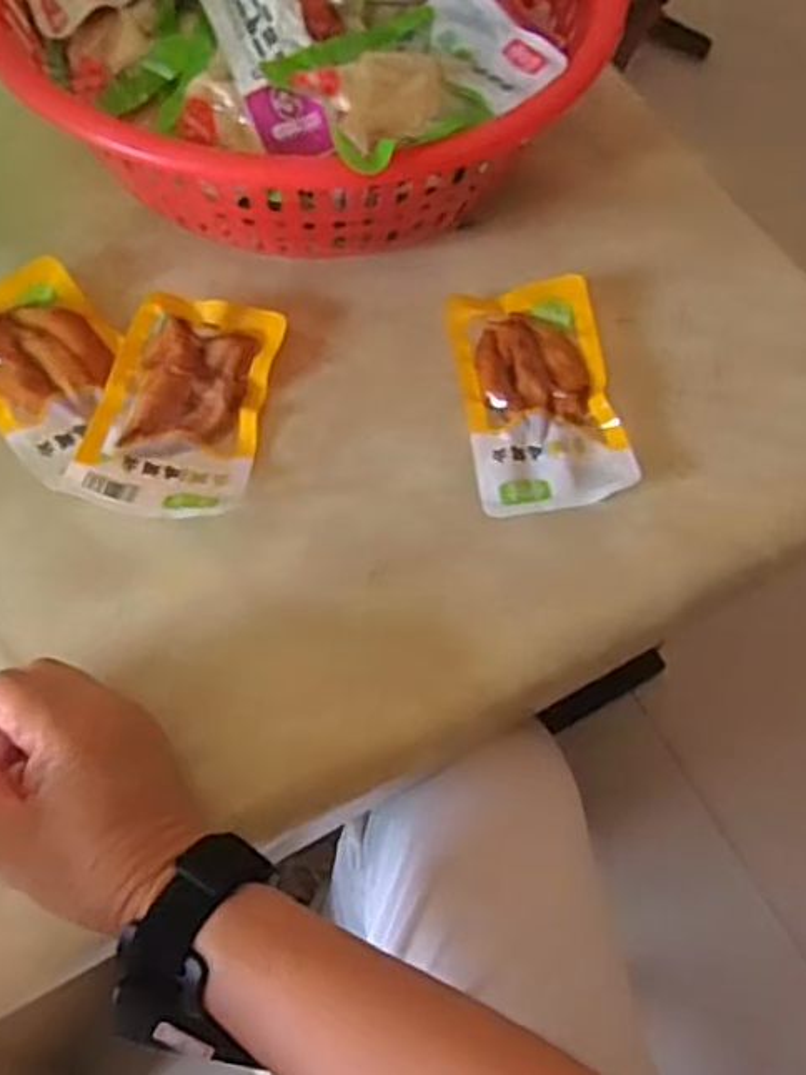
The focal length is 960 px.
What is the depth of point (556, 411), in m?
0.508
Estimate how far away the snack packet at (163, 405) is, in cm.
49.4
